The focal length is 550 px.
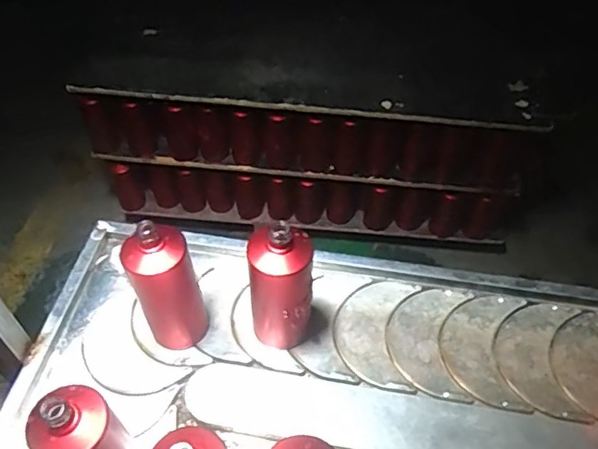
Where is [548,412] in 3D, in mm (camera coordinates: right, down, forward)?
(324, 244, 707)

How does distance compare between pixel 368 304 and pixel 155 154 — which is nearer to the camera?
pixel 368 304

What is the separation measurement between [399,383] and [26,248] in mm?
1358

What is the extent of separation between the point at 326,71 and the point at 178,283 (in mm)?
852

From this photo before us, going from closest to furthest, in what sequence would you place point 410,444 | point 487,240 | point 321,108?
point 410,444 → point 321,108 → point 487,240

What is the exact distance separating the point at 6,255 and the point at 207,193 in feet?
2.122

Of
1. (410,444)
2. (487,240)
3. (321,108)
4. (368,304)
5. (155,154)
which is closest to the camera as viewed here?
(410,444)

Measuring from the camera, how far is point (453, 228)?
5.485ft

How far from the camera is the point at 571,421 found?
0.701m

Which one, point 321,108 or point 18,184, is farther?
point 18,184

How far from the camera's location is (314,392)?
2.372ft

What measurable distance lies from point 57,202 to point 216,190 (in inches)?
19.99

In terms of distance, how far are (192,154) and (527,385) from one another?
1.074m

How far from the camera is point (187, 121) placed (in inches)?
56.04

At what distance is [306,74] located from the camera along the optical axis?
4.689 feet

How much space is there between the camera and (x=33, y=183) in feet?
5.522

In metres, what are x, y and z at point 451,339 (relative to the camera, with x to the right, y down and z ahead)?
(0.218, 0.165, 0.786)

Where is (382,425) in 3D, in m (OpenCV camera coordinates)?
(0.106, 0.255, 0.683)

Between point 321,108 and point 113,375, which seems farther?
point 321,108

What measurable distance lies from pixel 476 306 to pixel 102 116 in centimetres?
107.3

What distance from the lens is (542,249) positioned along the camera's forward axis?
1.711 meters

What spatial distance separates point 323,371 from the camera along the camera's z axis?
74.8cm

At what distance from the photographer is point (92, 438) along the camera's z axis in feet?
1.719
